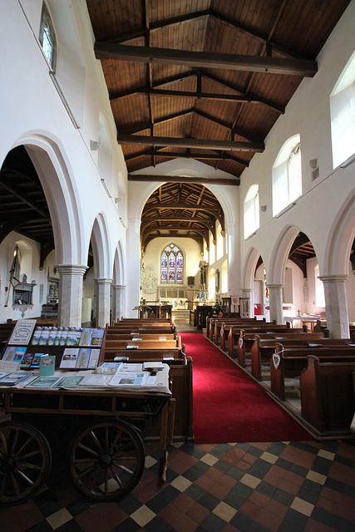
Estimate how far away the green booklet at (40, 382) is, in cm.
225.4
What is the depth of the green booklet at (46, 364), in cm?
245.2
